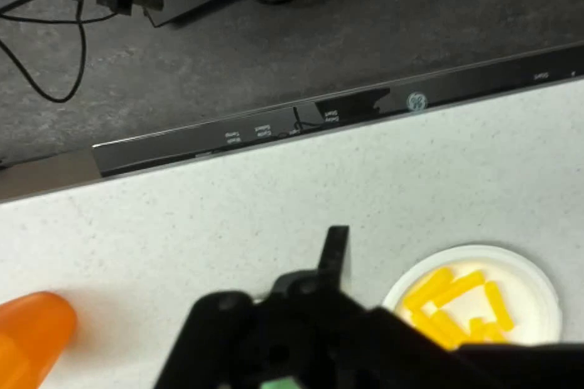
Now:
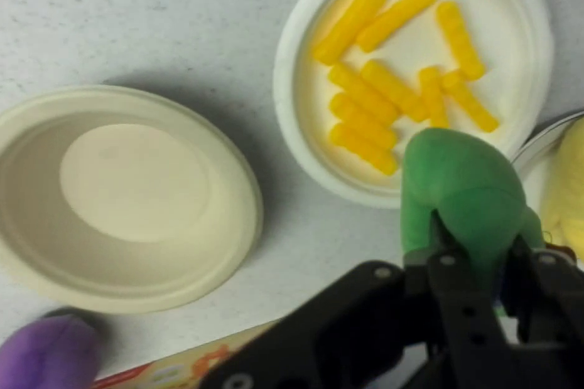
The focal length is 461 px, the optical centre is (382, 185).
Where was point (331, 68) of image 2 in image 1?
[413, 313]
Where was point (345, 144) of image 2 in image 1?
hidden
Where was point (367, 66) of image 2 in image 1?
[435, 314]
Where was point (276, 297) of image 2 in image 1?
out of view
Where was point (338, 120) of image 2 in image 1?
hidden
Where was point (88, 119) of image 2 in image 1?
hidden
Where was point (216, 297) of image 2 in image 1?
out of view
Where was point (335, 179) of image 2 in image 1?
hidden
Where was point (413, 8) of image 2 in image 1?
[470, 284]
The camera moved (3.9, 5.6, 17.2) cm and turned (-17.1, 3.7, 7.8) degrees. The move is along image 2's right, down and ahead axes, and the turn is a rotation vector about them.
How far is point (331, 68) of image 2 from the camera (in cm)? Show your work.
Match in image 1: (413, 313)
Lens distortion: small
Without the rotation = (413, 313) rotated by (17.1, -3.7, -7.8) degrees = (390, 169)
Shift in y = 169 − 68 = 101 px
Pixels from centre = 169 − 185 = -16 px
Depth = (focal length × move down − pixels from centre × move ahead) ÷ shift = (461 × 5.6 − (-16) × 17.2) ÷ 101 = (2581.6 − (-275.2)) ÷ 101 = 2856.8 ÷ 101 = 28.3 cm
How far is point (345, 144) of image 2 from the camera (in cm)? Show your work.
Match in image 1: hidden, so can't triangulate
Depth ≈ 30.2 cm
